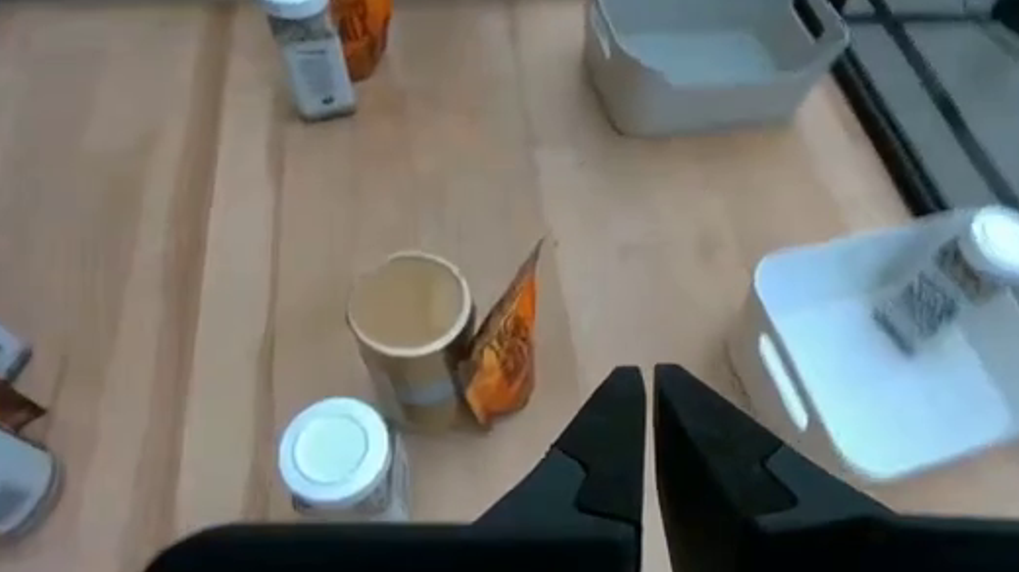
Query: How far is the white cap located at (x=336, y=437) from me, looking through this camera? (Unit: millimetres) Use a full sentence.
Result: The white cap located at (x=336, y=437) appears at a camera distance of 268 millimetres.
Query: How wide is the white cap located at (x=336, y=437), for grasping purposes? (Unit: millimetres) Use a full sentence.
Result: For the white cap located at (x=336, y=437), the width is 45 millimetres.
